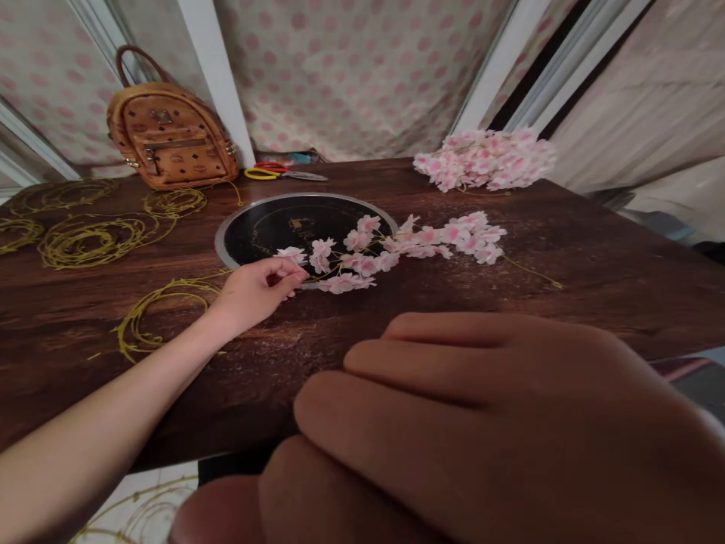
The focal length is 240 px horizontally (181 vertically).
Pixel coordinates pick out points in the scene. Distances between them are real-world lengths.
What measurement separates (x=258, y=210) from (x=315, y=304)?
0.284m

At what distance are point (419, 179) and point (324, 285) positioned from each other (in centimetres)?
46.0

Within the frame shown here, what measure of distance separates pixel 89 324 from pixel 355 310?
0.329 meters

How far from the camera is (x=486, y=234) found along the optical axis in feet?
1.276

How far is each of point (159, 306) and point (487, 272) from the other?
0.458 m

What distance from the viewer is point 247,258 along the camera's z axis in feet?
1.102

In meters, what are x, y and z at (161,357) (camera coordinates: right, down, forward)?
(-0.165, 0.094, 0.168)

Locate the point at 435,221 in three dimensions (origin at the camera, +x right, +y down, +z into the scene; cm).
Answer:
(12.9, -12.2, 46.2)

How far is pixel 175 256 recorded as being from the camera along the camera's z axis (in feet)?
1.050

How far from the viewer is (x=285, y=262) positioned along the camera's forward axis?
10.80 inches

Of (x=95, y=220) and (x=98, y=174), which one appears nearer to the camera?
(x=95, y=220)

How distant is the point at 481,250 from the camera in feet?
1.261

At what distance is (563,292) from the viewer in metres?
0.377

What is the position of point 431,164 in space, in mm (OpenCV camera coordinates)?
(135, -294, 513)

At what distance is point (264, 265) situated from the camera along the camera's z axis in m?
0.246

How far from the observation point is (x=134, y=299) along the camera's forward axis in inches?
10.42

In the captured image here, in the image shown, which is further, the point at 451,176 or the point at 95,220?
the point at 451,176

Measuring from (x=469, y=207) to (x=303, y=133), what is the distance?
524 mm

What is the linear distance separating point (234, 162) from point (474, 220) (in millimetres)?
506

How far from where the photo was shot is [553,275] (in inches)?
15.77
